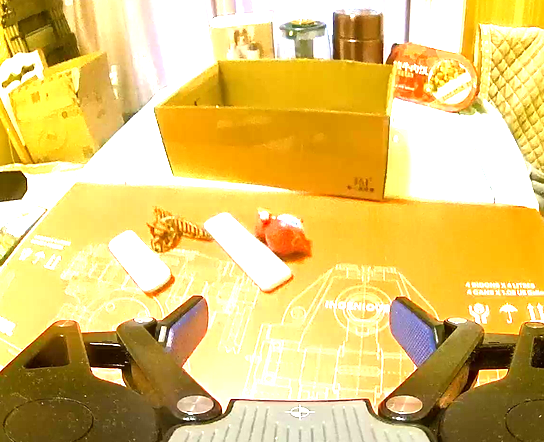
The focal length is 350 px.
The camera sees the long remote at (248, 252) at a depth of 15.9 in.
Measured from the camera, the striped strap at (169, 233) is 17.8 in away.
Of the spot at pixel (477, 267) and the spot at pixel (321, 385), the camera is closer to the spot at pixel (321, 385).
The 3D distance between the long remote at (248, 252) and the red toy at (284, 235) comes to 1.8 in.
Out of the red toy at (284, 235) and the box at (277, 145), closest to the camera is the red toy.
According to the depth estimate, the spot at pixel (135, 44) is 64.2 in from the camera.
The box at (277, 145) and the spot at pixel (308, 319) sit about 9.0 in from each other.
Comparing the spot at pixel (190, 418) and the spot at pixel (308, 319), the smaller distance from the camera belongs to the spot at pixel (190, 418).
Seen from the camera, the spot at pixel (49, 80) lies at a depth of 42.2 in.
